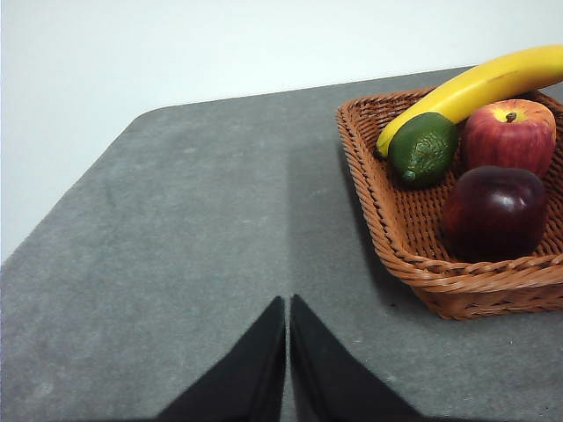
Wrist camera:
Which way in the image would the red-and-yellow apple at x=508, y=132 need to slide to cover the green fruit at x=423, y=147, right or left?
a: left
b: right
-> a
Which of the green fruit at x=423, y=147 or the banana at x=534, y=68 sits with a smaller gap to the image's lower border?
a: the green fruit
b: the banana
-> a
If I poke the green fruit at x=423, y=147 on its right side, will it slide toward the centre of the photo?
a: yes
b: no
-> a
